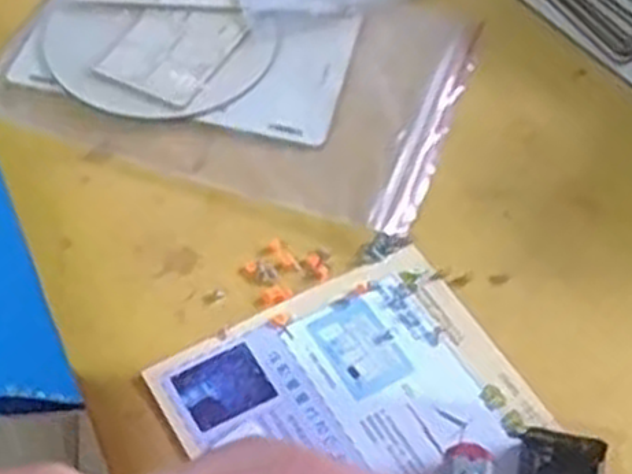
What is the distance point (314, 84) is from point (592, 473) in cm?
24.1

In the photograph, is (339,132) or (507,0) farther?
(507,0)

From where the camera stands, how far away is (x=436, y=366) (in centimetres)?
44.7

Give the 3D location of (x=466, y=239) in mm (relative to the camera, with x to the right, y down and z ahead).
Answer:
(69, 1, 486)

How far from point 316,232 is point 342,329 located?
54 mm

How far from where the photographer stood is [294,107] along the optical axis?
533 mm

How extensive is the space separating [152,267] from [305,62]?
14.6cm

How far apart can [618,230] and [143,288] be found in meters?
0.22

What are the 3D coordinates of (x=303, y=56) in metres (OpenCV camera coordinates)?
(-0.007, -0.094, 0.550)

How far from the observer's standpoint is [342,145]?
1.709 feet

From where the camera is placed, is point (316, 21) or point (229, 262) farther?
point (316, 21)

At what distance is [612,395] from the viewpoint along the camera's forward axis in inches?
17.43

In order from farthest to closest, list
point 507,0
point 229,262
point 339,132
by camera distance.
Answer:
point 507,0 > point 339,132 > point 229,262

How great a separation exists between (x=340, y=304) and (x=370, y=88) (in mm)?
131

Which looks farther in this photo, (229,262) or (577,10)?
(577,10)

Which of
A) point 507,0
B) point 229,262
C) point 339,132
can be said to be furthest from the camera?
point 507,0

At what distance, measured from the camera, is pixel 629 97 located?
0.55 metres

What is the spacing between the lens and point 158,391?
1.428 ft

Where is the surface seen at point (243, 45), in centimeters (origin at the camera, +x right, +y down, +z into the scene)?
(-3.8, -10.0, 55.1)

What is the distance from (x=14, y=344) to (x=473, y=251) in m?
0.57

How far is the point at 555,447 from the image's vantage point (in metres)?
0.42

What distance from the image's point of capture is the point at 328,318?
46.0 centimetres

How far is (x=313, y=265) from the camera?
1.564 feet
